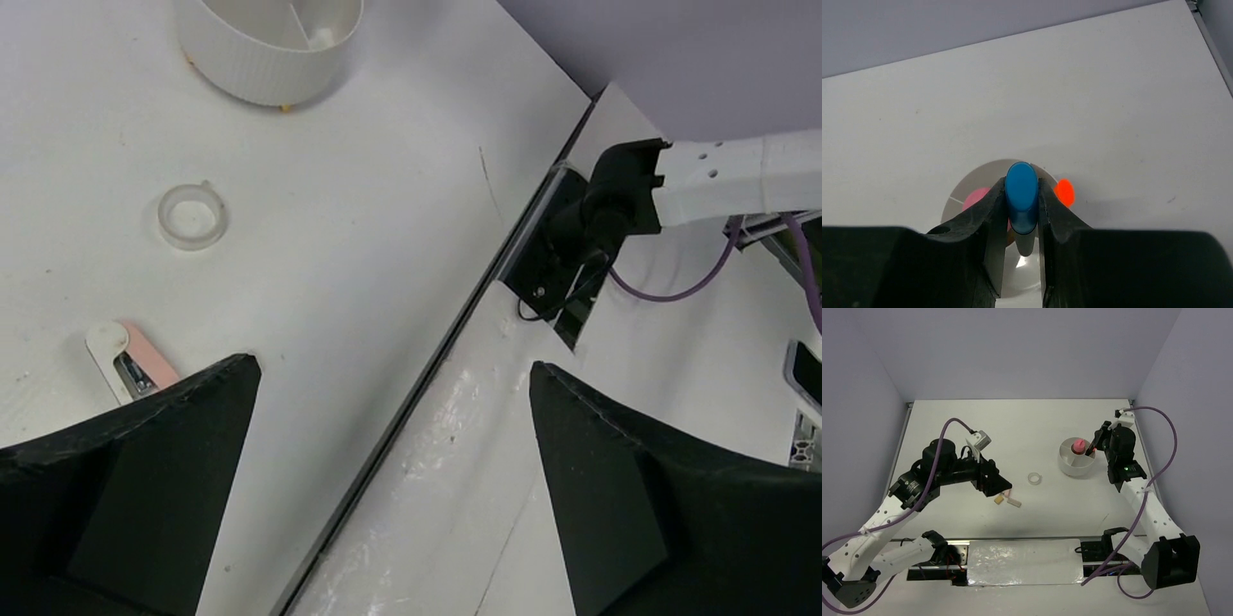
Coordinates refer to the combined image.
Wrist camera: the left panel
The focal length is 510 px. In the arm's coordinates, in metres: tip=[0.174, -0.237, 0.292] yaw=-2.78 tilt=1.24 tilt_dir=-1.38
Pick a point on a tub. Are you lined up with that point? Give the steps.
Tub: pixel (264, 60)
Spot straight below the gripper: (245, 437)
Error right in the image ≈ -0.029 m, ignoring height (the point only appears right of the landing spot because of the viewpoint)
Error up in the image ≈ 0.280 m
Image right, in the arm's axes = (cos(yaw), sin(yaw)) = (cos(-2.78), sin(-2.78)) = (-0.935, -0.354)
Image up, in the arm's axes = (-sin(yaw), cos(yaw)) = (0.354, -0.935)
Move = error right · image right + error up · image up = -0.029 · (-0.935, -0.354) + 0.280 · (0.354, -0.935) = (0.126, -0.252) m
New position = tip + move = (0.174, -0.237) + (0.126, -0.252) = (0.300, -0.489) m
Distance to move = √(0.126² + (-0.252)²) = 0.282 m
Lined up (within 0.02 m)? 0.282 ≥ 0.02, so no
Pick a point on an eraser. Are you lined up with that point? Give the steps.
Eraser: pixel (133, 365)
Spot straight below the gripper: (245, 437)
Error right in the image ≈ -0.085 m
Error up in the image ≈ 0.043 m
Image right, in the arm's axes = (cos(yaw), sin(yaw)) = (cos(-2.78), sin(-2.78)) = (-0.935, -0.354)
Image up, in the arm's axes = (-sin(yaw), cos(yaw)) = (0.354, -0.935)
Move = error right · image right + error up · image up = -0.085 · (-0.935, -0.354) + 0.043 · (0.354, -0.935) = (0.095, -0.010) m
New position = tip + move = (0.174, -0.237) + (0.095, -0.010) = (0.269, -0.247) m
Distance to move = √(0.095² + (-0.010)²) = 0.096 m
Lined up (within 0.02 m)? 0.096 ≥ 0.02, so no
